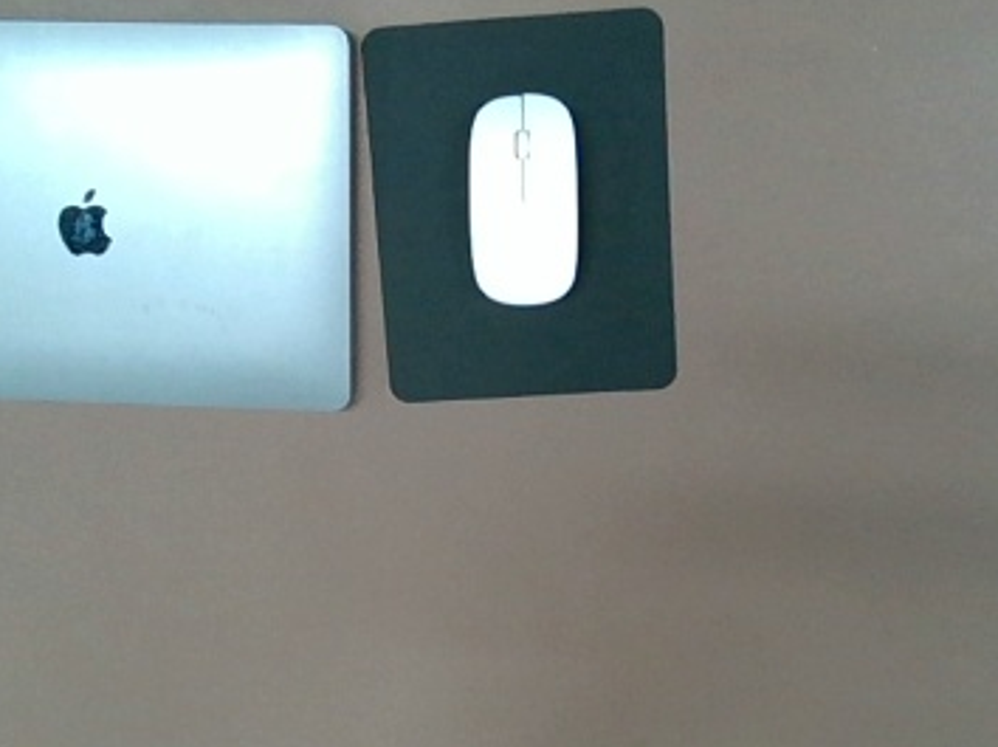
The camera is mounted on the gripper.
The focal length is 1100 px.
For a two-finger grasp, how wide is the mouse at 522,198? 60 millimetres
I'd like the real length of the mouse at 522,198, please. 114 millimetres
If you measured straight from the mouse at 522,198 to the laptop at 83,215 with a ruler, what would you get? 250 millimetres
